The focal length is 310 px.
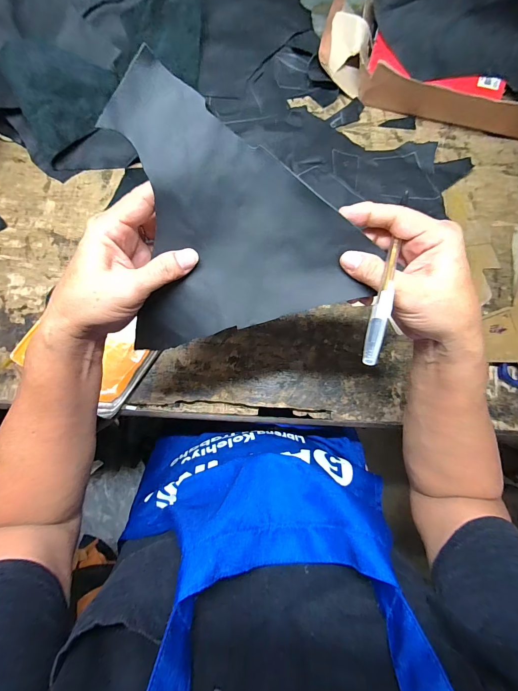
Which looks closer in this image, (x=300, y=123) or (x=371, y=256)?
(x=371, y=256)

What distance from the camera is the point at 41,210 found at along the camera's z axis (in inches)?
16.82

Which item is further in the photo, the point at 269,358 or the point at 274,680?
the point at 269,358

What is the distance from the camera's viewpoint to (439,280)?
20.7 centimetres

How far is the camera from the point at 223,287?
9.65 inches

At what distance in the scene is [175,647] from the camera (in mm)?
171

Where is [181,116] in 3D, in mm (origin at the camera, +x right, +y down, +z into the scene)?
(-48, -142, 193)

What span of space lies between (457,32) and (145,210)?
549 millimetres

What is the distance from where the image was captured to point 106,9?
406 millimetres

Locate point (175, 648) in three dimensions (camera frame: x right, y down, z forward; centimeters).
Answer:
(-4.6, 16.6, 17.1)

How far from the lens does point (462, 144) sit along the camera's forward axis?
47.7 cm

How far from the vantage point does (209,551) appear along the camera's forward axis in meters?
0.205

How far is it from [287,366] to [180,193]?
0.253m

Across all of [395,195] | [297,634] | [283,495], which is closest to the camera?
[297,634]

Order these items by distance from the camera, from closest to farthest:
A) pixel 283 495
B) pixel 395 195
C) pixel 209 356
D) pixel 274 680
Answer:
pixel 274 680
pixel 283 495
pixel 209 356
pixel 395 195

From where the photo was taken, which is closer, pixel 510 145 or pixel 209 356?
pixel 209 356

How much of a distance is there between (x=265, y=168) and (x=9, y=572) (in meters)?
0.325

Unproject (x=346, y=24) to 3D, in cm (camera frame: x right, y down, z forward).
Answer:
(12.3, -45.2, 43.9)

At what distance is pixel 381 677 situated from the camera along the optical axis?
0.580 ft

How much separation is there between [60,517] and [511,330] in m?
0.554

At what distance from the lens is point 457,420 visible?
0.871ft

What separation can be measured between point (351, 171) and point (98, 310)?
416 millimetres

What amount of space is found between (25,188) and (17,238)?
2.93 inches
